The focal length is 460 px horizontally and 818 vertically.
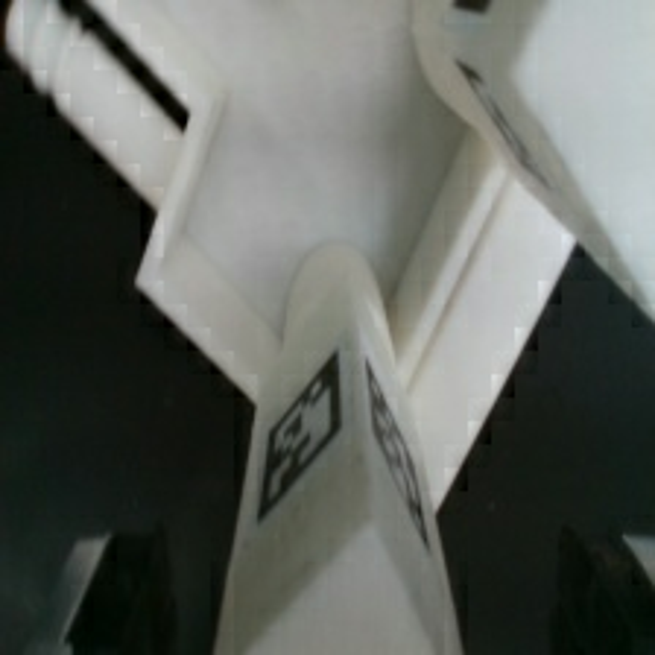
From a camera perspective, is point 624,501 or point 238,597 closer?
point 238,597

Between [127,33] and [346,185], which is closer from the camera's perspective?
[127,33]

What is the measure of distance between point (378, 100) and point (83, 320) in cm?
10.5

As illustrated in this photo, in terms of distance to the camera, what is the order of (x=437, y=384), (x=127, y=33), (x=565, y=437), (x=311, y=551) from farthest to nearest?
(x=565, y=437) → (x=437, y=384) → (x=127, y=33) → (x=311, y=551)

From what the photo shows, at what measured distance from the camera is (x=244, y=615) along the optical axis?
2.94 inches

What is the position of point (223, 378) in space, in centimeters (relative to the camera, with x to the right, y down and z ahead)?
(-3.8, 1.1, 16.0)

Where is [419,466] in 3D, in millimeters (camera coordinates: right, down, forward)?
(22, 20, 114)

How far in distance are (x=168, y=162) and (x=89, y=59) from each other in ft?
0.078

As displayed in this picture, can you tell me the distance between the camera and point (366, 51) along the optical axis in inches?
5.41

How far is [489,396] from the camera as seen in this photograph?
0.131 metres

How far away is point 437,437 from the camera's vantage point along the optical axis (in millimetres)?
134

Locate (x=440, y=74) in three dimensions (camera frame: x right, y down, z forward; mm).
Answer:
(28, -36, 119)

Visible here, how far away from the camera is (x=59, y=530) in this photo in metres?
0.171

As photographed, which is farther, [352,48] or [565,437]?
[565,437]

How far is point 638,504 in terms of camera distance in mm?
178

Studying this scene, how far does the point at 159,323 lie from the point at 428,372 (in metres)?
0.089

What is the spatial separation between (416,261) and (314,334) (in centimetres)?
4.4

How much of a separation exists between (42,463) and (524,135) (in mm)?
169

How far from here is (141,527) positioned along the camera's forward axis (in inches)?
6.77

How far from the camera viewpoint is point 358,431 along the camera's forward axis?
79mm

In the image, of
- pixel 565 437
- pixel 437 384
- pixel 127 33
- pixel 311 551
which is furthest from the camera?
pixel 565 437

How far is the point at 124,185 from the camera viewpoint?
0.145 m

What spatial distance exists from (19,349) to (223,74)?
0.089 meters
